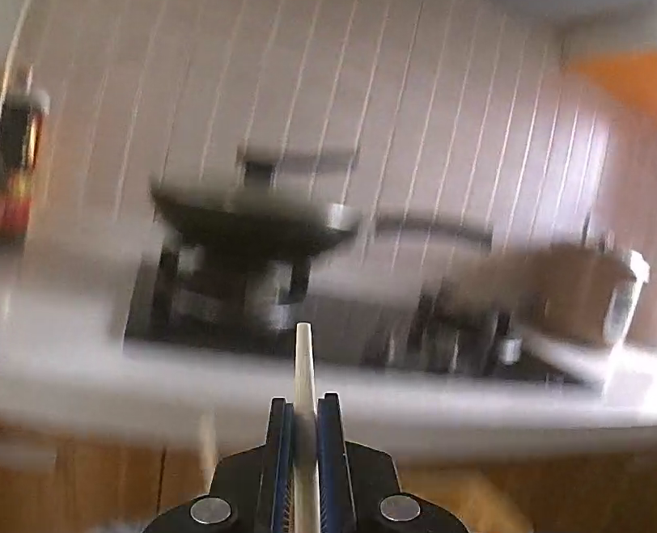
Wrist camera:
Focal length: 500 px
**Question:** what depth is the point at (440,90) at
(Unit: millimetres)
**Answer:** 1059 mm.

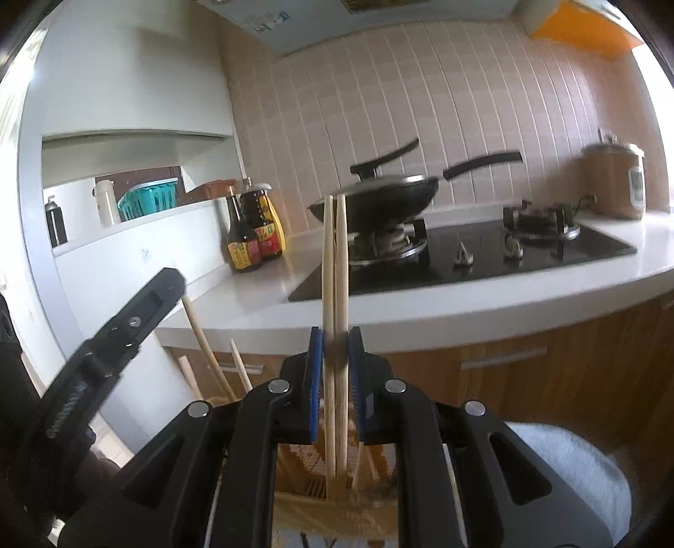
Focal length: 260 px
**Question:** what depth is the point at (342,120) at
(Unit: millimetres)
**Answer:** 774 mm.

